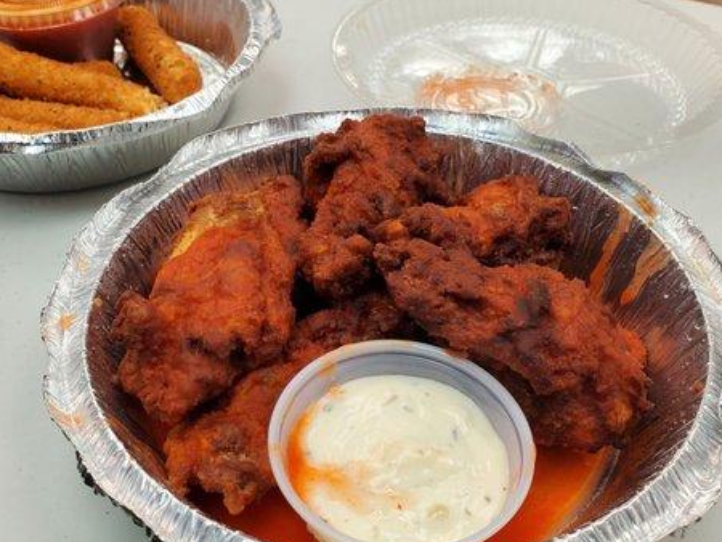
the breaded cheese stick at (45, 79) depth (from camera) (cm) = 45.3
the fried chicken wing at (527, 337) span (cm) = 8.0
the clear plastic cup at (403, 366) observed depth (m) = 0.332
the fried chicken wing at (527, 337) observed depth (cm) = 31.4
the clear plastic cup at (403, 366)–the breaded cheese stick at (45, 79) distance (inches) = 7.7
